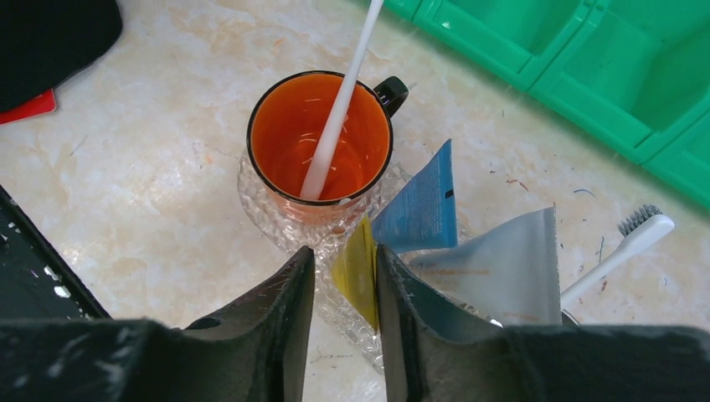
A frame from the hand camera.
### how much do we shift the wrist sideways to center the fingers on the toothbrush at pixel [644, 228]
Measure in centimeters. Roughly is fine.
right by 14 cm

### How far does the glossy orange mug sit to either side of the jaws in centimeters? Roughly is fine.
left by 4 cm

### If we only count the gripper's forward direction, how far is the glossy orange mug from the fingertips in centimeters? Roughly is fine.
12 cm

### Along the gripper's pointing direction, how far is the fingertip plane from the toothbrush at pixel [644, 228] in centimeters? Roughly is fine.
2 cm

